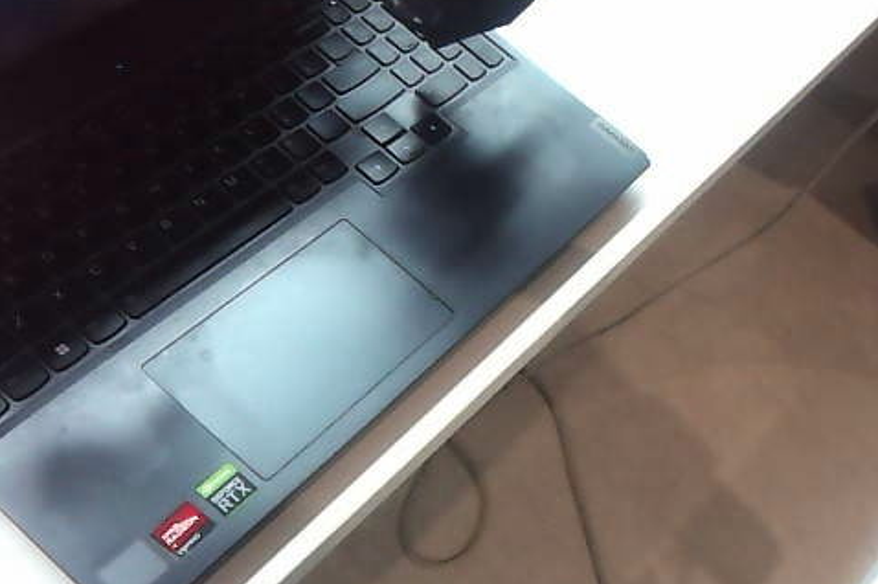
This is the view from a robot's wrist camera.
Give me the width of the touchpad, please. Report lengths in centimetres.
7.4 centimetres
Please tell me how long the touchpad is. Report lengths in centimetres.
11.9 centimetres
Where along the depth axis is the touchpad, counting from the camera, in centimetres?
38.4 centimetres
